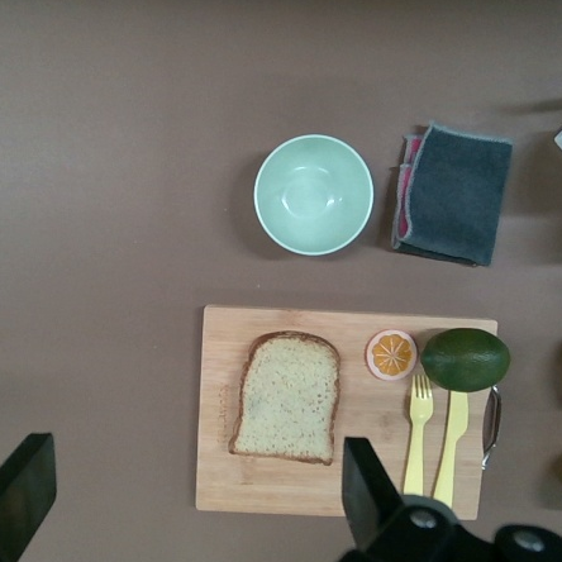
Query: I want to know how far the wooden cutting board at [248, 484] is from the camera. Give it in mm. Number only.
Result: 560
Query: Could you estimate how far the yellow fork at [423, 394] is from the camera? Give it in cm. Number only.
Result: 54.1
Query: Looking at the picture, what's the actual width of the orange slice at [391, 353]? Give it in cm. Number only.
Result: 5.6
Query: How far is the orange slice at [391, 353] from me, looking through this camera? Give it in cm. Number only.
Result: 54.0
